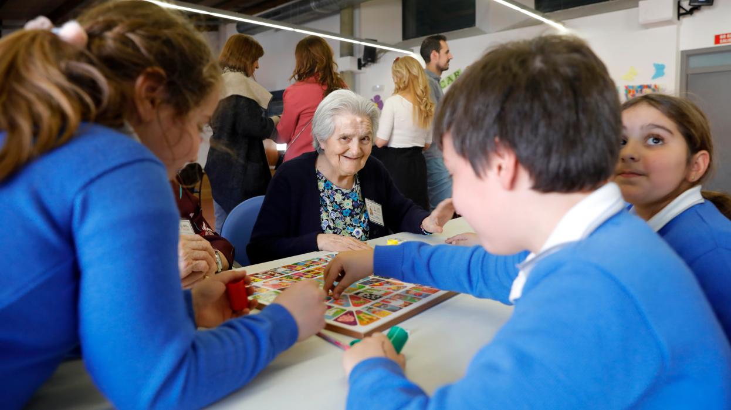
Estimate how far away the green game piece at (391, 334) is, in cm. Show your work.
Edges: (349, 342), (401, 351)
Actual size ≈ 9.0 cm
Size in pixels = √((401 - 349)² + (351 - 342)²) = 53 px
Focal length ≈ 500 px
Distance = focal length × actual size / size in pixels = 500 × 9.0 / 53 = 84.9 cm
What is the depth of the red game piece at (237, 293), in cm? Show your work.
Edges: (233, 280), (241, 313)
Actual size ≈ 6.8 cm
Size in pixels = √((241 - 233)² + (313 - 280)²) = 34 px
Distance = focal length × actual size / size in pixels = 500 × 6.8 / 34 = 100.0 cm
